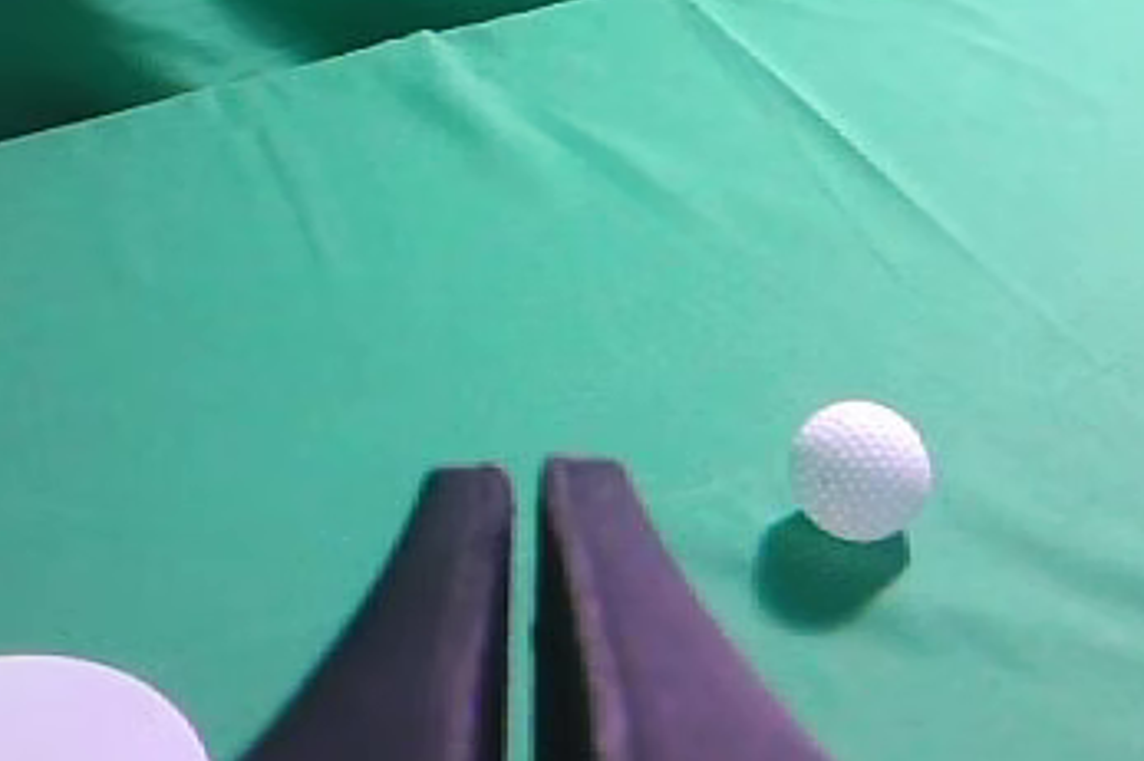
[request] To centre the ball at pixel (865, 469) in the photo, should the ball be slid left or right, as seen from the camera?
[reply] left
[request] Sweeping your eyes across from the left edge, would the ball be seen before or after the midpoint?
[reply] after
